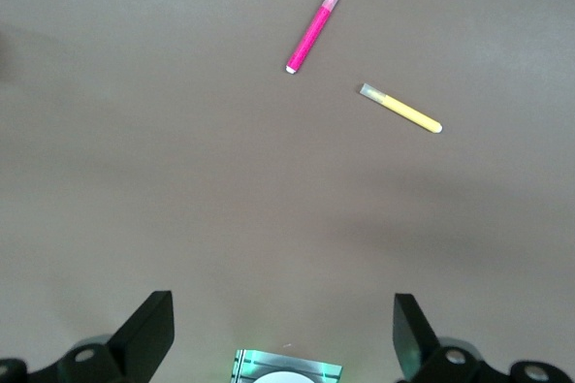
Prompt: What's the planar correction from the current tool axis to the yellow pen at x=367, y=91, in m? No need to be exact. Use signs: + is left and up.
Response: -0.09, +0.12

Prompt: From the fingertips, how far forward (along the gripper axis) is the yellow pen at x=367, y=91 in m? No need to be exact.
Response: 0.39

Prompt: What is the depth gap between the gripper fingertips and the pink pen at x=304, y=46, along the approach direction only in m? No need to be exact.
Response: 0.37

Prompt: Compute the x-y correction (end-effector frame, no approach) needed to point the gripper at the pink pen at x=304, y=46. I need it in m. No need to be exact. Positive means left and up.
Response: +0.00, +0.18

